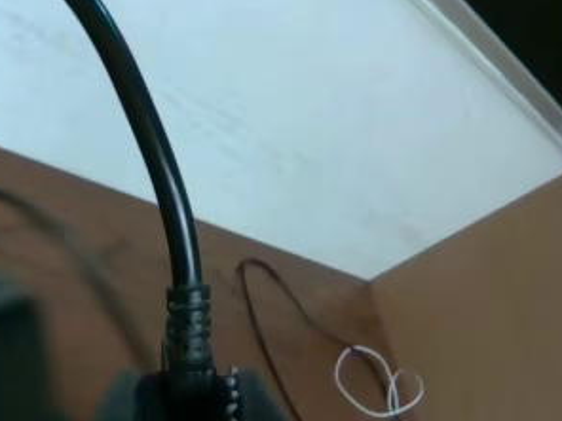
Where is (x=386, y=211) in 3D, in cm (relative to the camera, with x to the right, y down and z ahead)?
(14.1, 0.1, 88.2)

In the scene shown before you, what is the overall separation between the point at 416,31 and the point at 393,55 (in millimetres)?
32

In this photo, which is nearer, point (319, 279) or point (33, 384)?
point (33, 384)

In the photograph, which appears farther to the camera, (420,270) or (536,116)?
(420,270)

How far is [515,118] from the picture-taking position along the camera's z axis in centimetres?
77.2

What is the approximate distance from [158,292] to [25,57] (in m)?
0.279

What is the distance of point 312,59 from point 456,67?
166mm

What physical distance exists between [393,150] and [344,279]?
0.302m

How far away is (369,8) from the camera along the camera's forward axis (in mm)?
557

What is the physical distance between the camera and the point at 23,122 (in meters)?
0.545

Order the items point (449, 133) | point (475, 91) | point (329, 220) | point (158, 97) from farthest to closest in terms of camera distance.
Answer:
point (329, 220), point (449, 133), point (475, 91), point (158, 97)

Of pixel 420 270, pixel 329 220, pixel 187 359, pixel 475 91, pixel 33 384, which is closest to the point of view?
pixel 187 359

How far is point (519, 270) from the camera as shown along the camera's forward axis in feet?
3.009

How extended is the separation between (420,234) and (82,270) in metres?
0.559

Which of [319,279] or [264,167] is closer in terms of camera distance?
[264,167]

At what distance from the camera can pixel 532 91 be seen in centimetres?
77.2

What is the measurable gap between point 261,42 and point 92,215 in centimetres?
24.6

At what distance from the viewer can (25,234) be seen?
21.15 inches

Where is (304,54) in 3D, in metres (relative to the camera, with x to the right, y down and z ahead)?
(0.020, -0.146, 0.579)

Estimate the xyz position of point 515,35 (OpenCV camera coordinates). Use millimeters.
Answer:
(266, -203, 747)

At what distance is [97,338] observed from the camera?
54.8cm

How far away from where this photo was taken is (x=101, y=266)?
595 mm

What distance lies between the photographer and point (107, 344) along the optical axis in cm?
55.5
